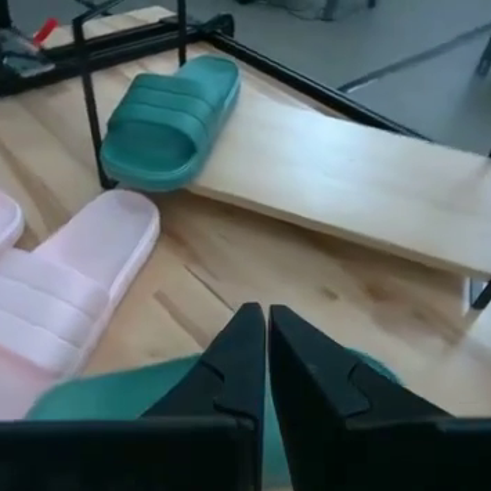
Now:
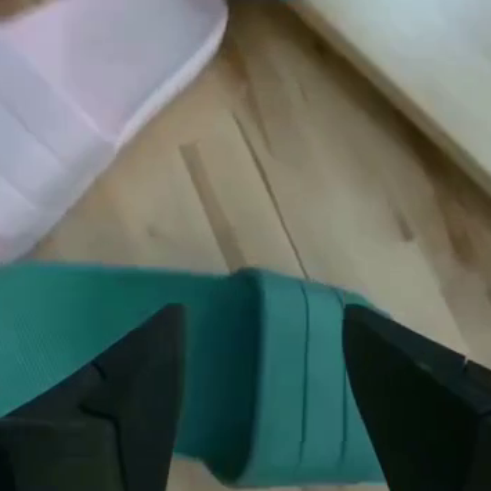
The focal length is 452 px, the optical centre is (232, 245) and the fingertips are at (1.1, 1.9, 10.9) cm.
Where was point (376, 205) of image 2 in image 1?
[304, 286]
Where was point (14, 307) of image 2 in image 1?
[69, 408]
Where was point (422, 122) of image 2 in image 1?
[304, 222]
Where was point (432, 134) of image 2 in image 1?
[316, 228]
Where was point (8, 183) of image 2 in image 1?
[49, 331]
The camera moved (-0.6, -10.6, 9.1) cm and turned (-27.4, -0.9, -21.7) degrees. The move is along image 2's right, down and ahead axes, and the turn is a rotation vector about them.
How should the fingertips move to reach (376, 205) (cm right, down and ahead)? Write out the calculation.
Same point in image 1: (304, 286)
Lens distortion: small
Corrected for the turn = (304, 286) rotated by (27.4, 0.9, 21.7) degrees = (337, 94)
Parallax in y = 94 - 205 = -111 px
Pixels from centre = 94 - 245 = -151 px
Depth = (focal length * move down - pixels from centre * move ahead) / parallax = (452 * (-10.6) - (-151) * 9.1) / (-111) = (-4791.2 - (-1374.1)) / (-111) = -3417.1 / (-111) = 30.8 cm
Right of the camera = (x - centre x) * depth / focal length = (376 - 232) * 30.8 / 452 = 9.8 cm
Down from the camera = (y - centre y) * depth / focal length = (205 - 245) * 30.8 / 452 = -2.7 cm
From the fingertips = (right, down, depth) - fingertips = (9.8, -2.7, 30.8) - (1.1, 1.9, 10.9) = (8.7, -4.6, 19.9) cm
Between the fingers? no
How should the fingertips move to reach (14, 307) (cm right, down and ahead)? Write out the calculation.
Same point in image 1: (69, 408)
Lens distortion: small
Corrected for the turn = (69, 408) rotated by (27.4, 0.9, 21.7) degrees = (73, 122)
Parallax in y = 122 - 307 = -185 px
Pixels from centre = 122 - 245 = -123 px
Depth = (focal length * move down - pixels from centre * move ahead) / parallax = (452 * (-10.6) - (-123) * 9.1) / (-185) = (-4791.2 - (-1119.3)) / (-185) = -3671.9 / (-185) = 19.8 cm
Right of the camera = (x - centre x) * depth / focal length = (14 - 232) * 19.8 / 452 = -9.5 cm
Down from the camera = (y - centre y) * depth / focal length = (307 - 245) * 19.8 / 452 = 2.7 cm
From the fingertips = (right, down, depth) - fingertips = (-9.5, 2.7, 19.8) - (1.1, 1.9, 10.9) = (-10.6, 0.8, 8.9) cm
Between the fingers? no
